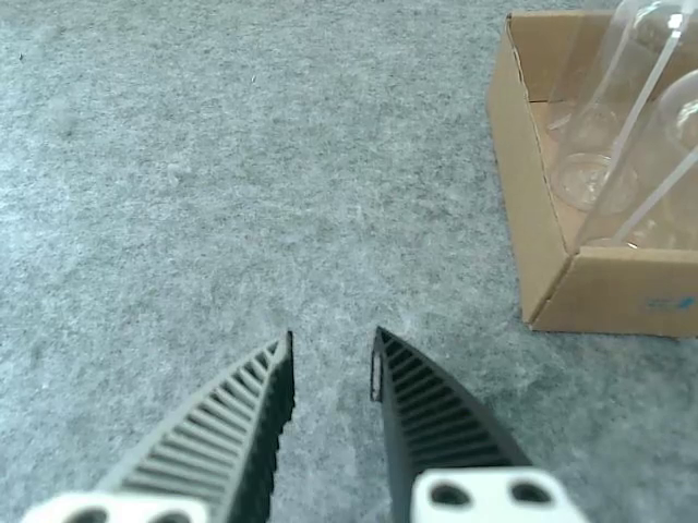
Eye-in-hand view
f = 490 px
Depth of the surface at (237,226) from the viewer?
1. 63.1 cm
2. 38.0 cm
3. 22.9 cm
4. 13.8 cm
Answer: 3
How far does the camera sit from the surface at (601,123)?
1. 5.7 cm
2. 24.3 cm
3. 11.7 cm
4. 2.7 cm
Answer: 2
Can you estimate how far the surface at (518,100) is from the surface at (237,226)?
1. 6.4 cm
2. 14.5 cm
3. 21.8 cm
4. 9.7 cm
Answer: 2
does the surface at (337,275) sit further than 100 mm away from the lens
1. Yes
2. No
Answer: 1
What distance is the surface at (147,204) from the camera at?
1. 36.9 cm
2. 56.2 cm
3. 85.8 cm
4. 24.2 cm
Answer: 4
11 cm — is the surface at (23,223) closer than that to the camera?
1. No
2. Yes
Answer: 1
